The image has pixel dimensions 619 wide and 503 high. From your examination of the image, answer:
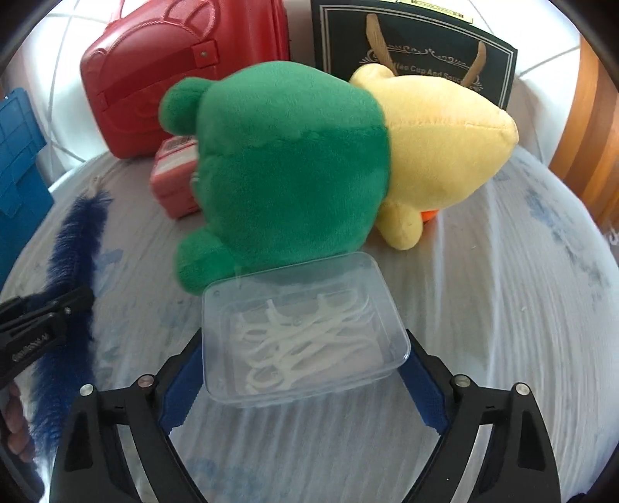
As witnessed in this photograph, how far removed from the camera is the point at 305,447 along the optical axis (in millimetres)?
89

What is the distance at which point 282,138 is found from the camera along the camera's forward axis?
3.15 inches

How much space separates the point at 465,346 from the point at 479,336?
12 millimetres

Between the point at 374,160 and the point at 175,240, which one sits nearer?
the point at 374,160

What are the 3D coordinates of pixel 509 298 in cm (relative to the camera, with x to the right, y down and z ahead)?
(14.2, 2.5, 12.0)

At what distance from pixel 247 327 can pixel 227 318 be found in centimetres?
1.1

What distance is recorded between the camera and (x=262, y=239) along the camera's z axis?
0.336ft

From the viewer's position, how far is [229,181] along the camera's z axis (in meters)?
0.089

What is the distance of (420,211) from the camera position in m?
0.122

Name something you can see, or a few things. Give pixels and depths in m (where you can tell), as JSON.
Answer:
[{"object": "dark gift bag", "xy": [418, 58]}, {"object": "pink packet", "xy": [174, 182], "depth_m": 0.154}, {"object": "clear floss-pick box", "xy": [302, 333]}]

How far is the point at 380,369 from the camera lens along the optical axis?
95 mm

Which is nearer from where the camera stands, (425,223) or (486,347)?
(486,347)

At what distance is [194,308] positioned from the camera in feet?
0.440

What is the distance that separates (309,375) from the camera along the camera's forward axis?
0.336ft

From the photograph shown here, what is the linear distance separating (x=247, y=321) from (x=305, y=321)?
29 mm

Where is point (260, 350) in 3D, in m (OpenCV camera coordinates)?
(-0.021, 0.042, 0.109)

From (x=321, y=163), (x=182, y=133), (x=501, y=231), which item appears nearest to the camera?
(x=321, y=163)

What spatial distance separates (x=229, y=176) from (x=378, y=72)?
0.101m
